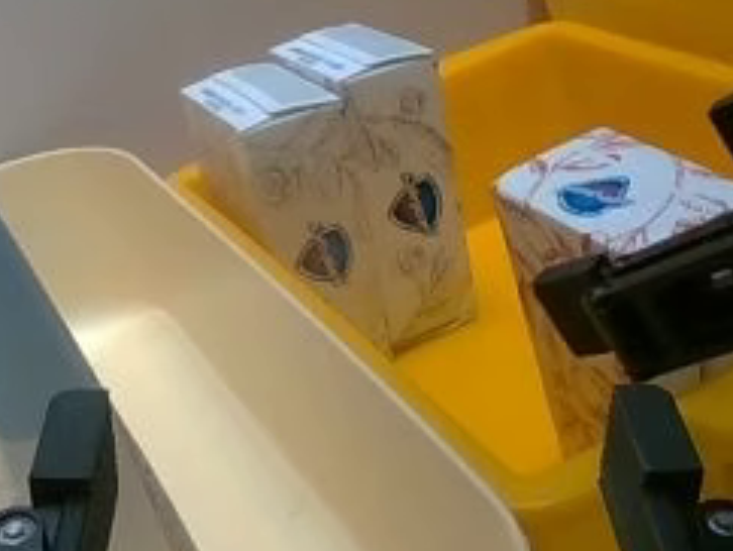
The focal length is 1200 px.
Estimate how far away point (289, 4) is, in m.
0.50
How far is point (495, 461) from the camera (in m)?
0.24
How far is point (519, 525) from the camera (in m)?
0.21
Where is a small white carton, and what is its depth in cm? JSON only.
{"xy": [380, 74], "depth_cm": 37.9}
